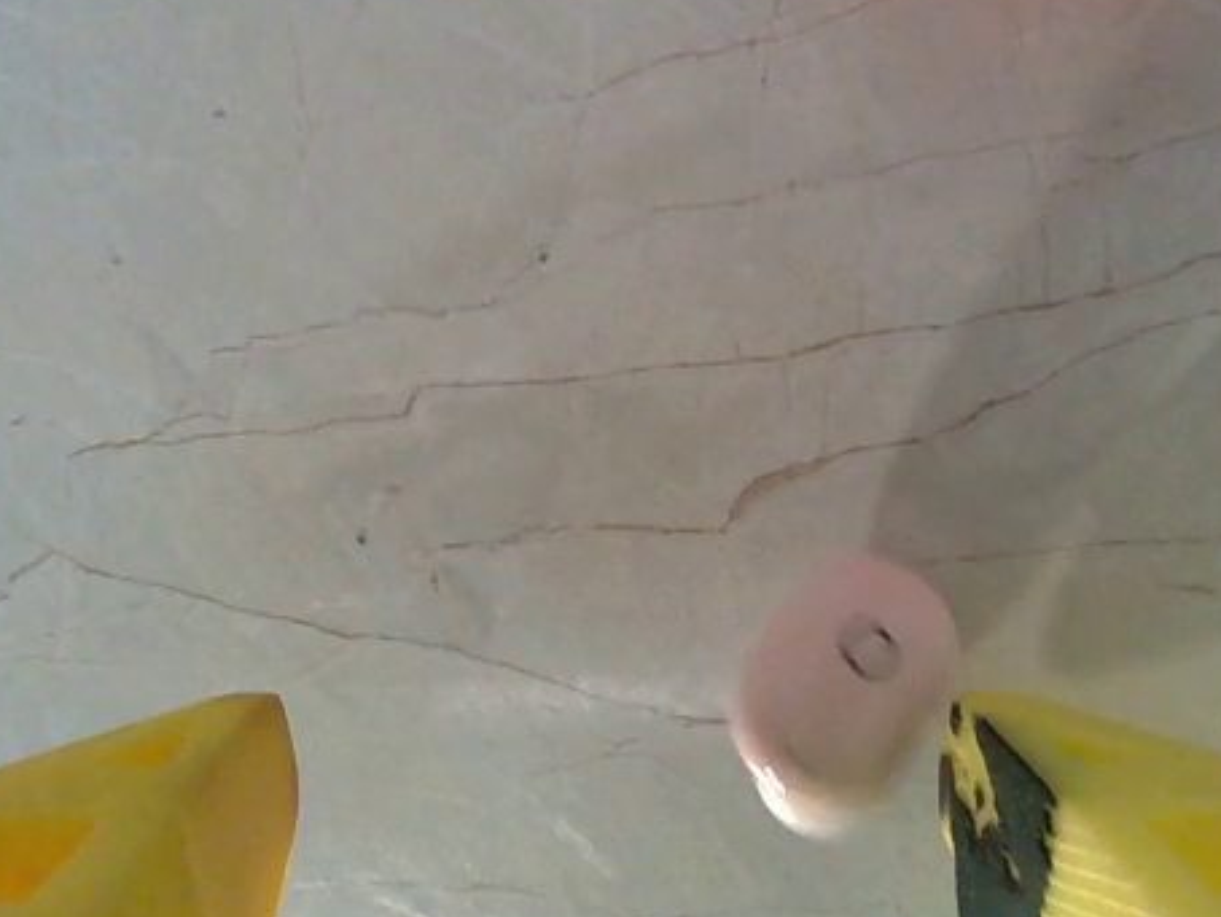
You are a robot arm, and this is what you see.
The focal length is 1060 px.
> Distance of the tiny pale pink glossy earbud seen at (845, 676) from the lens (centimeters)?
Along the camera's viewing axis, the tiny pale pink glossy earbud seen at (845, 676) is 9 cm out.
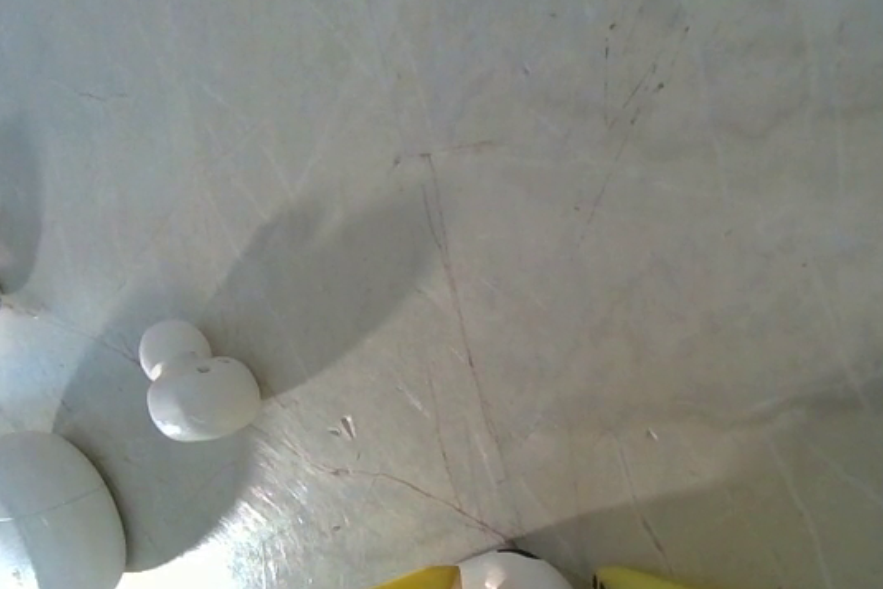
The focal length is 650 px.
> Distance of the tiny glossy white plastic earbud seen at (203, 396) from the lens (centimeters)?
Along the camera's viewing axis, the tiny glossy white plastic earbud seen at (203, 396) is 11 cm out.
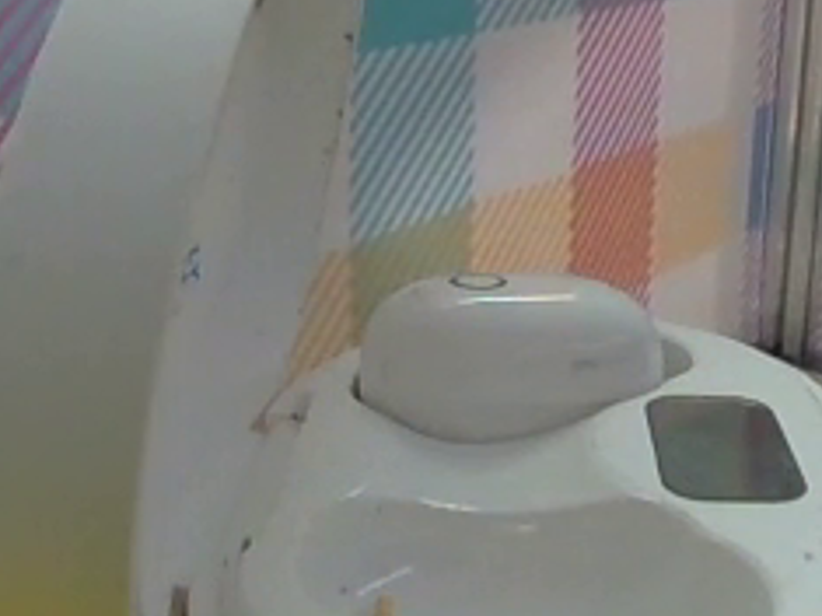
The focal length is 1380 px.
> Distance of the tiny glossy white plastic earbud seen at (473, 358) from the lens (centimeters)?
Along the camera's viewing axis, the tiny glossy white plastic earbud seen at (473, 358) is 9 cm out.
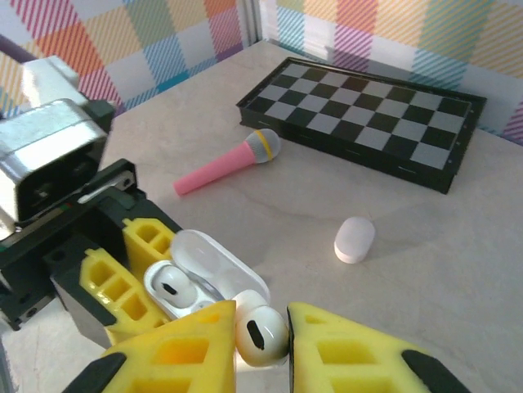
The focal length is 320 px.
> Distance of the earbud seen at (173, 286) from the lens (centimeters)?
Along the camera's viewing axis, the earbud seen at (173, 286) is 15 cm out.
